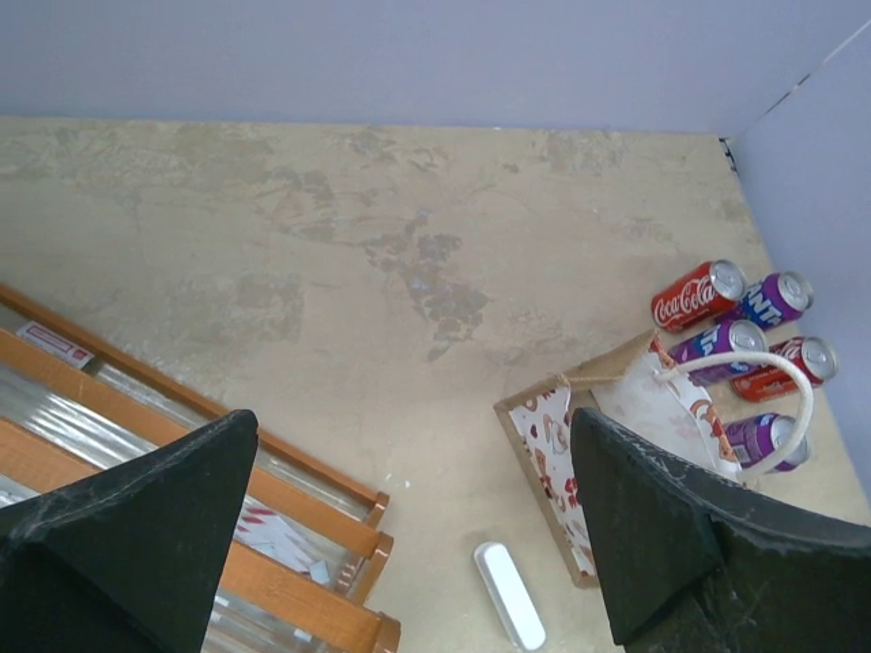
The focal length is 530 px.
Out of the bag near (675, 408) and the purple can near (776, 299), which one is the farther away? I think the purple can.
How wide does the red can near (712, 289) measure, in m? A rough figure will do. I'd estimate 0.06 m.
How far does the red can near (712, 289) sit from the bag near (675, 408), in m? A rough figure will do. I get 0.17 m.
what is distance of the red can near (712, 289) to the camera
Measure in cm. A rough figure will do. Maybe 62 cm.
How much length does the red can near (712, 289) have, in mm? Roughly 122 mm at its longest.
